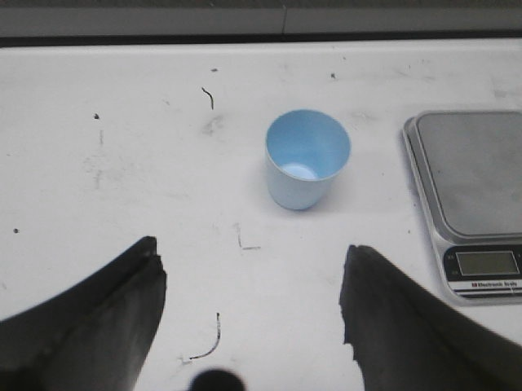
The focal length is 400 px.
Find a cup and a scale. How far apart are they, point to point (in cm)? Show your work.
Cup: pixel (307, 159), depth ~ 41.4 cm
Scale: pixel (473, 199), depth ~ 37.7 cm
Offset in the image plane ~ 15.5 cm
Depth offset = 41.4 - 37.7 = 3.7 cm
Straight-line distance = sqrt(offset in the image plane**2 + depth offset**2) = sqrt(15.5**2 + 3.7**2) = 15.9 cm
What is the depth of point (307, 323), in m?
0.35
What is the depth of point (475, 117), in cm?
42.4
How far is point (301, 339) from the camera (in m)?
0.34
